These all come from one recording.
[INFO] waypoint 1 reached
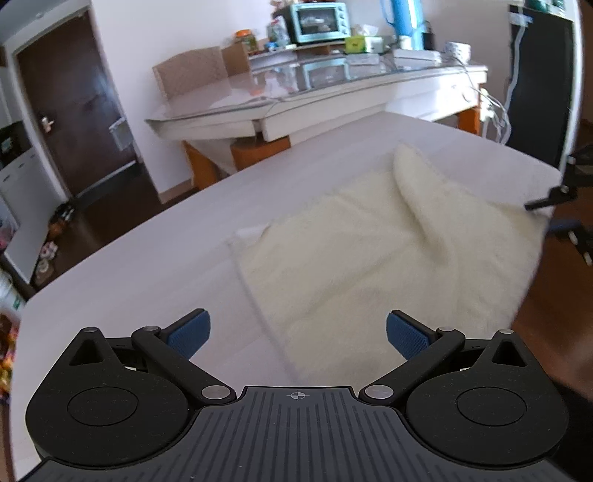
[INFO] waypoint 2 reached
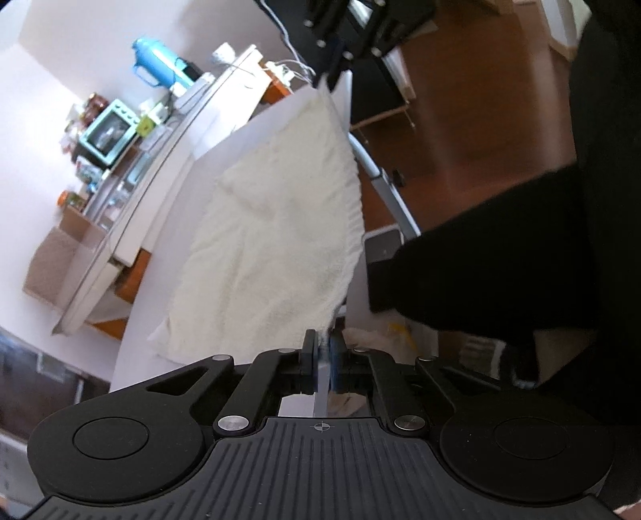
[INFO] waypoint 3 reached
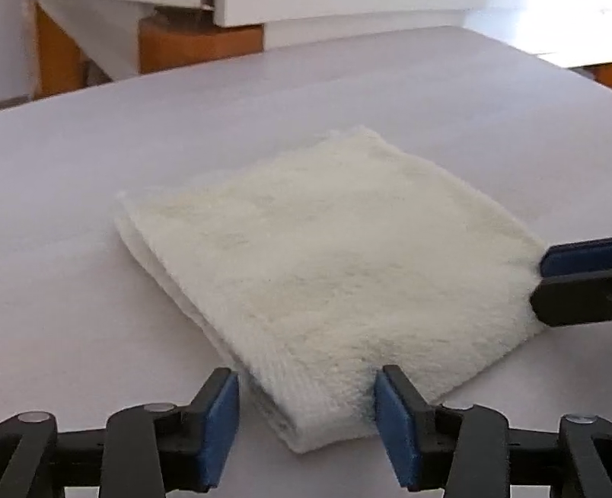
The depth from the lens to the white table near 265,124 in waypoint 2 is 0.439 m.
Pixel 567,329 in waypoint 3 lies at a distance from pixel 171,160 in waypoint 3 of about 0.205 m.
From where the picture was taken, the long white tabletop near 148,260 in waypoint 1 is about 0.289 m away.
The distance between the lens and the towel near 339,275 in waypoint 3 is 0.206 m.
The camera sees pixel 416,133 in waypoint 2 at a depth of 1.239 m.
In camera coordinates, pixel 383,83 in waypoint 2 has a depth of 1.120 m.
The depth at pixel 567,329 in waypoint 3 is 0.201 m.
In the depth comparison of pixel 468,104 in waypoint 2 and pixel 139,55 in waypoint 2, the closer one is pixel 139,55 in waypoint 2.
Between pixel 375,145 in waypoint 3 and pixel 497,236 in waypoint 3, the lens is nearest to pixel 497,236 in waypoint 3.
